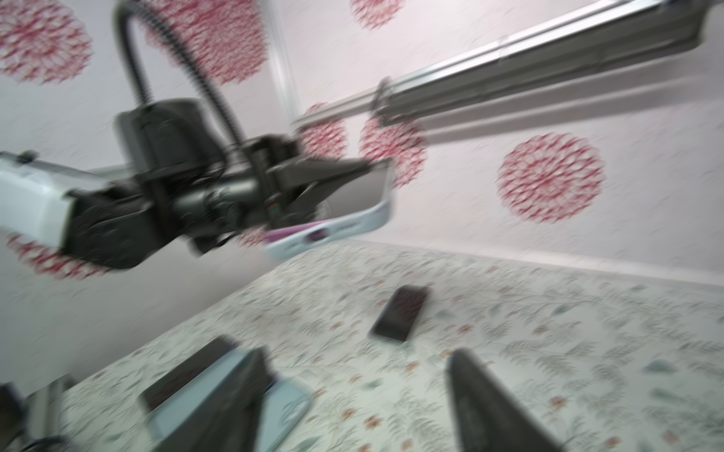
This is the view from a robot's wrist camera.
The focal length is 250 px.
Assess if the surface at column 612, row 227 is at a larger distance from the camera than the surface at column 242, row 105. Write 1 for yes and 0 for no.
0

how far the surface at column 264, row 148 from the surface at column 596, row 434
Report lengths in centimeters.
42.4 cm

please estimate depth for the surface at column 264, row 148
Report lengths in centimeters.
22.8 cm

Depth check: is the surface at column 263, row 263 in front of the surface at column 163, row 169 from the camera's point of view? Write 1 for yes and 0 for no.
0

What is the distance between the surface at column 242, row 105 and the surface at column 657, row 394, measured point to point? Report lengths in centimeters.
101.7 cm

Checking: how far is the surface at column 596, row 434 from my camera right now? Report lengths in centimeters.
25.9 cm

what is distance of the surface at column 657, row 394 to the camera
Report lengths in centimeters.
27.9 cm

